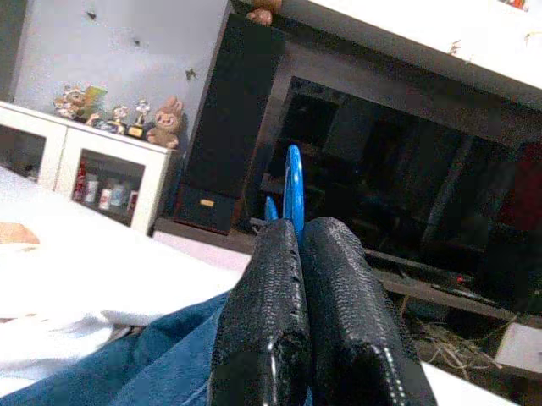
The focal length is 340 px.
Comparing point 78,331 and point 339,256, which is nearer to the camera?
point 339,256

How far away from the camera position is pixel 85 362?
276mm

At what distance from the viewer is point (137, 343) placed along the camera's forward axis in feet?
0.989

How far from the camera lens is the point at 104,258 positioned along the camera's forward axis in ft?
1.779

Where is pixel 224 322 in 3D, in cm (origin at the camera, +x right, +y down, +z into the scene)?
(-0.9, 2.3, 6.3)

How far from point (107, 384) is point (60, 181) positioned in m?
1.143

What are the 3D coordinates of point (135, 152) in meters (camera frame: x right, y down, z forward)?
(-0.479, -0.163, 1.210)

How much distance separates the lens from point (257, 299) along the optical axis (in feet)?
0.201

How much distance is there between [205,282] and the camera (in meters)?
0.567

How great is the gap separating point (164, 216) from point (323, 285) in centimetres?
129.9

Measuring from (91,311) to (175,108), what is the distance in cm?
130.8

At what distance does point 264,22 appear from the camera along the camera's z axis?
4.191ft

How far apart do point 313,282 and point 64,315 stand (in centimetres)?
28.4

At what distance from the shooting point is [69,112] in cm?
145.7

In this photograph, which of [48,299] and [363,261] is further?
[48,299]

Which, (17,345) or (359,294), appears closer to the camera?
(359,294)

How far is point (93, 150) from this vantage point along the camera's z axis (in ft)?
3.940

